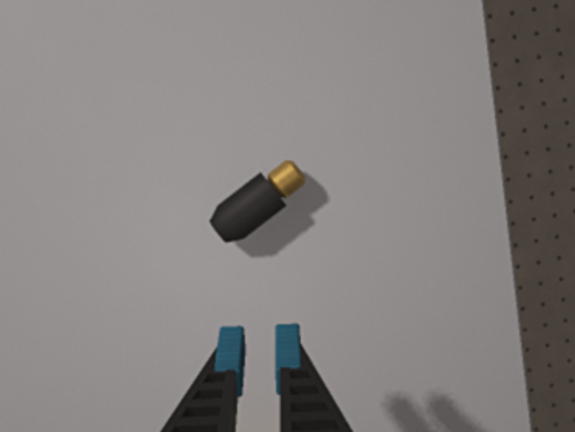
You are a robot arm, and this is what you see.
Compared with the plug seen at (256, 202), is the spot at pixel (535, 369) closer to the camera? (Y/N)
=> N.
Find the distance between the spot at pixel (23, 326) and the camera. Reply in plain English.
=> It's roughly 9.6 in from the lens.
how far apart the spot at pixel (535, 369) and the spot at pixel (99, 295)
Reply in plain English.
=> The distance is about 43.6 in.
I'm wondering how far the plug seen at (256, 202) is from the spot at pixel (65, 380). Reply in plain English.
=> Just about 4.7 in.
Find out if the spot at pixel (99, 295) is farther than 5.3 in from the camera
(Y/N)
=> Y.
Please identify which of the spot at pixel (54, 20) and the spot at pixel (571, 144) is nearest the camera. Reply in plain English.
=> The spot at pixel (54, 20) is in front.
